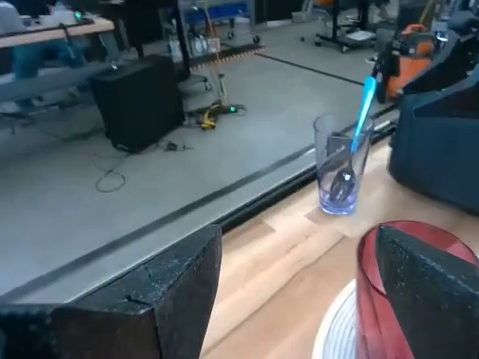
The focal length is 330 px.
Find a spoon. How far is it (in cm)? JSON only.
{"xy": [343, 183], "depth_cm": 48.7}
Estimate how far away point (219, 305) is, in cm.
39.9
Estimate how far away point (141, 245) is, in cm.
165.5
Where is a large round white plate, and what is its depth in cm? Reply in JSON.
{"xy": [334, 344], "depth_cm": 34.9}
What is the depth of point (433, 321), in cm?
7.5
